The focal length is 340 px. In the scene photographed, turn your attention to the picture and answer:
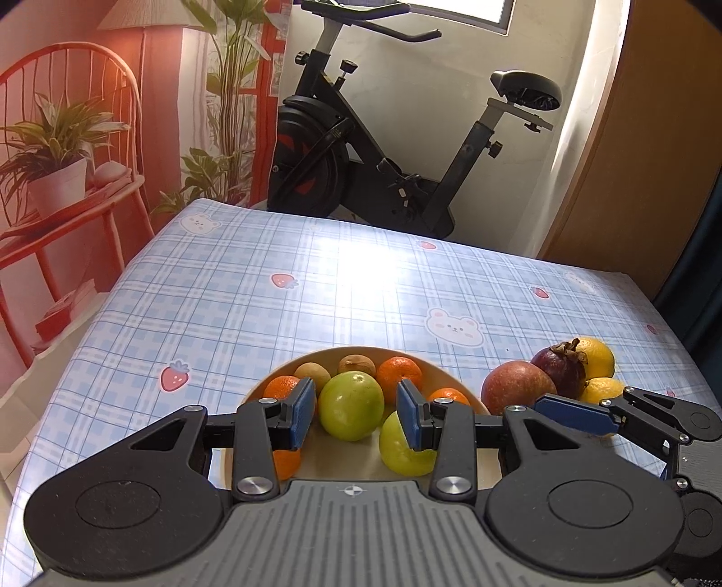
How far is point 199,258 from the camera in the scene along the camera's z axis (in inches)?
14.27

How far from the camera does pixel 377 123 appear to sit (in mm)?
1198

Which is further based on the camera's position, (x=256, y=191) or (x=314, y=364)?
(x=256, y=191)

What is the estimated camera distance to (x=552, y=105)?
68.0 centimetres

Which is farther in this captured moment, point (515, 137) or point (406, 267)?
point (515, 137)

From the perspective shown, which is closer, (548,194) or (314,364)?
(314,364)

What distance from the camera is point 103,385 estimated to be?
0.217 metres

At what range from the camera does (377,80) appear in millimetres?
1096

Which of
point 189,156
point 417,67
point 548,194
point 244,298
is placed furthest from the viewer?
point 417,67

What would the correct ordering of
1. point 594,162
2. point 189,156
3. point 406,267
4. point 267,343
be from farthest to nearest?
point 189,156 > point 594,162 > point 406,267 > point 267,343

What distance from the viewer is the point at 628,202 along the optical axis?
0.491 meters

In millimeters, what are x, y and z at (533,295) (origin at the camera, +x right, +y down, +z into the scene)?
(252, -15, 422)

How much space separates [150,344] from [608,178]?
782 millimetres

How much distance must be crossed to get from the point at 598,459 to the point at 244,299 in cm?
31.6

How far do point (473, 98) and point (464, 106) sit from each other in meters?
0.049

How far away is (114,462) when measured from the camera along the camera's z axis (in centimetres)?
5.8

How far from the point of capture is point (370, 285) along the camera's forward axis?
1.231ft

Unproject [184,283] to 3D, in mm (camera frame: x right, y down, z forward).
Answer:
(-178, -23, 325)

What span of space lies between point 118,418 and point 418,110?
1.306 metres

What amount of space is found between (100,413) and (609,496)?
297 mm

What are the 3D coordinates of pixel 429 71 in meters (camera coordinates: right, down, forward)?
(0.283, -0.865, 1.002)

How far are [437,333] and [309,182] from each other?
0.961 meters

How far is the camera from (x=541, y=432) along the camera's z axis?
3.10 inches
